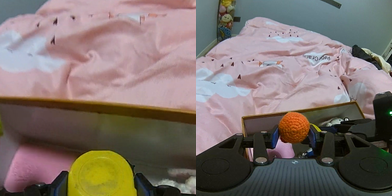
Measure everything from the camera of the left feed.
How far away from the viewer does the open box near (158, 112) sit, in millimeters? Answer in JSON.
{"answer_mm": 114}
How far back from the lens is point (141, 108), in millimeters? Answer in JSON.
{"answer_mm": 117}
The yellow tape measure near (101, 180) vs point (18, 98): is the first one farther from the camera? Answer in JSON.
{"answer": false}
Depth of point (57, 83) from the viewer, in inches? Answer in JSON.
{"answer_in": 11.3}
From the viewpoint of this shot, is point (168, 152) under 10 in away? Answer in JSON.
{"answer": true}
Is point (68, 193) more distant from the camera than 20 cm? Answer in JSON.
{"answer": false}
